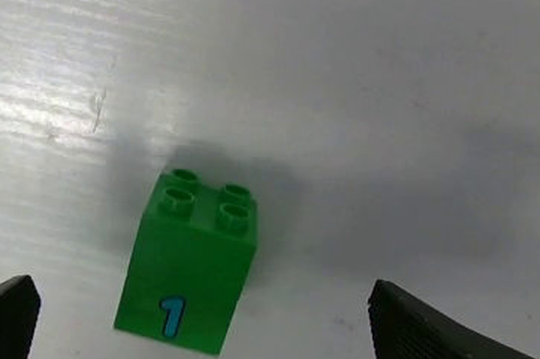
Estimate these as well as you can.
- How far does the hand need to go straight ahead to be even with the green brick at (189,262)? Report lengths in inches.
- 0.3 inches
